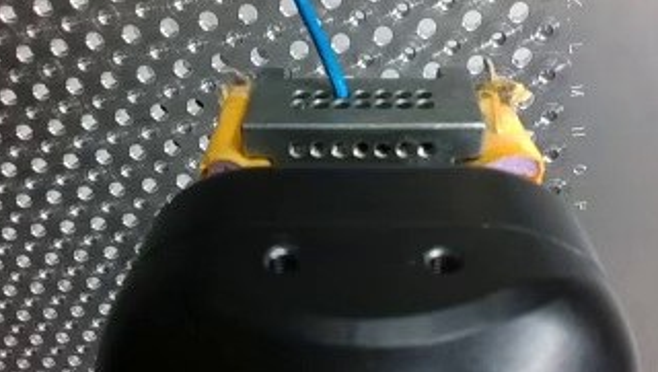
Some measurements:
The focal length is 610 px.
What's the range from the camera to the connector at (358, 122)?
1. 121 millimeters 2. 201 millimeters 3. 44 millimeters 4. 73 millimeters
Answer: 1
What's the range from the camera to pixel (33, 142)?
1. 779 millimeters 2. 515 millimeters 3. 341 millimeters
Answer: 3
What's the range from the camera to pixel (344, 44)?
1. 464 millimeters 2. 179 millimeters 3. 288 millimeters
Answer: 3
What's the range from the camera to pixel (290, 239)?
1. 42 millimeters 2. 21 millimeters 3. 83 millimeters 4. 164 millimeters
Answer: 3
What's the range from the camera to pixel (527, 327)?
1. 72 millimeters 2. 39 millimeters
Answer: 1
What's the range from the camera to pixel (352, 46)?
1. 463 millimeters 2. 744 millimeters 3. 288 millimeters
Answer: 3
